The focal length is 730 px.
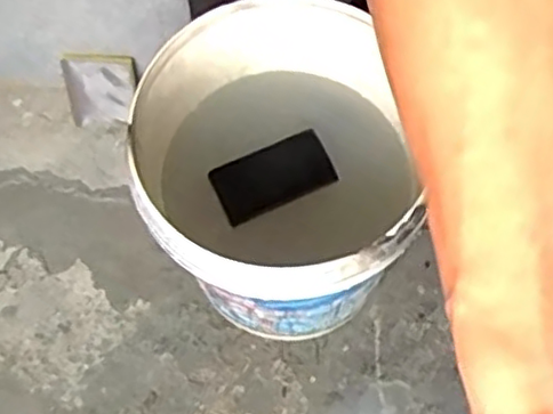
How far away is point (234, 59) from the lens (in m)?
0.82

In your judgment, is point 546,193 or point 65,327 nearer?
point 546,193

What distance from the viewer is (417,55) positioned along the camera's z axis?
0.28 metres

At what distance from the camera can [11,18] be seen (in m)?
0.89

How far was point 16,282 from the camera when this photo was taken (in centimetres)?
98.1

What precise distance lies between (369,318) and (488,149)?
0.71 m

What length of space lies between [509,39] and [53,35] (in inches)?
29.83

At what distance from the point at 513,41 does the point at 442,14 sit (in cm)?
2.8

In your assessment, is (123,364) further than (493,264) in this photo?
Yes

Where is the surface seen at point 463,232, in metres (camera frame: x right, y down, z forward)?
(0.070, 0.009, 0.274)

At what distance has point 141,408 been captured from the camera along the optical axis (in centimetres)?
92.9

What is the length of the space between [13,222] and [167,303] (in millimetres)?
245

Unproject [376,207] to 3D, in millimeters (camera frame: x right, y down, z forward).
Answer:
(109, -1, 796)

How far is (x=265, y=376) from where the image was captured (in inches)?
36.78

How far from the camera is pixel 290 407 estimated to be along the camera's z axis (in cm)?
92.4

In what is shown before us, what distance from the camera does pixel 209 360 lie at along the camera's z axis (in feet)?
3.09

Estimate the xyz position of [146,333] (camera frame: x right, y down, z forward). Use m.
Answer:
(-0.169, 0.164, 0.962)

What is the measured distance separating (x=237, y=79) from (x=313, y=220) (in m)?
0.19

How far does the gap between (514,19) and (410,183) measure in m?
0.55

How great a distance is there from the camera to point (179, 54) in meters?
0.74

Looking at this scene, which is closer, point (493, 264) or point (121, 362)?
point (493, 264)

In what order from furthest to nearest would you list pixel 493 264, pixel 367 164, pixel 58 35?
pixel 58 35, pixel 367 164, pixel 493 264

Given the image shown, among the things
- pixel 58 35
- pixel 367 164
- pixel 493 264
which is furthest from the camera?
pixel 58 35
